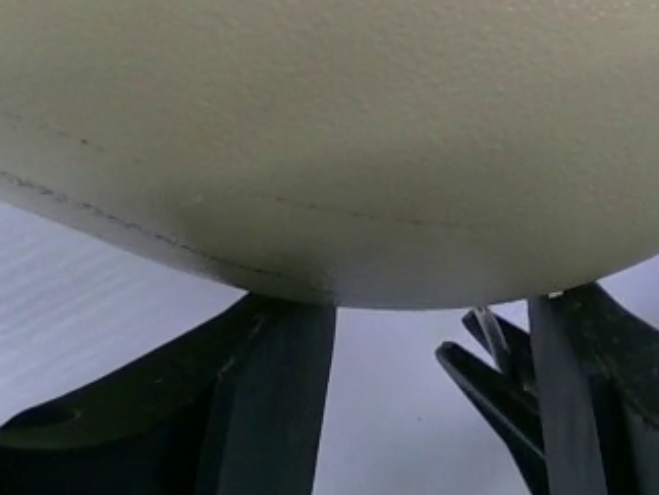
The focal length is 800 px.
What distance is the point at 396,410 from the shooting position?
0.992ft

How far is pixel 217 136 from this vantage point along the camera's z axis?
79 mm

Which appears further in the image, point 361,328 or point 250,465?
point 361,328

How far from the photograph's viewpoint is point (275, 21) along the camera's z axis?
0.070 metres

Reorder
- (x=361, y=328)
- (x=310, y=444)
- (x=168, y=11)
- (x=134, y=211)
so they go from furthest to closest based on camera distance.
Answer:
(x=361, y=328) > (x=310, y=444) > (x=134, y=211) > (x=168, y=11)

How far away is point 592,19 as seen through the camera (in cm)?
7.3

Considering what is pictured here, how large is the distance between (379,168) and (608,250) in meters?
0.034

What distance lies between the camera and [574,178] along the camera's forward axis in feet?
0.285

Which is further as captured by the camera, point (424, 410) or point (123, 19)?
point (424, 410)

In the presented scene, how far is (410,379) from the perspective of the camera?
301 mm

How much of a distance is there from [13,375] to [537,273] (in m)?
0.216

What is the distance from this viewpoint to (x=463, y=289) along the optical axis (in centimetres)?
10.3

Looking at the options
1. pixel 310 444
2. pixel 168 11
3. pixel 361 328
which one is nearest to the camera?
pixel 168 11

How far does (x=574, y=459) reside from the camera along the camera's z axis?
3.01 inches

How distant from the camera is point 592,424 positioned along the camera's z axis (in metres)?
0.066

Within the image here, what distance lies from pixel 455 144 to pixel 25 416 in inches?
1.83

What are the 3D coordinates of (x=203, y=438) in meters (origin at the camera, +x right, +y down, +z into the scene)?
(-0.010, 0.016, 0.074)

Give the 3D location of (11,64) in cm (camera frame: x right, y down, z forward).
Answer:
(-2.7, -1.6, 7.2)

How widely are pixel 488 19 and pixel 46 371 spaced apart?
23.6cm

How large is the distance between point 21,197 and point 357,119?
1.46 inches

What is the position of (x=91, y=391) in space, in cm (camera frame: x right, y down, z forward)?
(-2.3, 1.4, 8.7)

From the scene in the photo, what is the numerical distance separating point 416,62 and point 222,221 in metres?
0.028

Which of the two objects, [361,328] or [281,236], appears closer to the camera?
[281,236]
